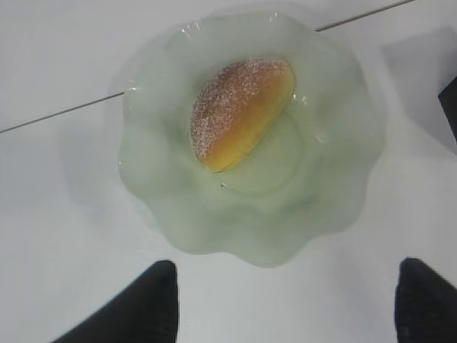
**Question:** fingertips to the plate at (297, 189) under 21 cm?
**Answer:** no

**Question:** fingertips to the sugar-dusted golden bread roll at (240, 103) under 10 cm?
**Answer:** no

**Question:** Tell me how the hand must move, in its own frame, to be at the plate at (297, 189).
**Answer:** right by 1.3 cm; down by 8.7 cm; forward by 27.5 cm

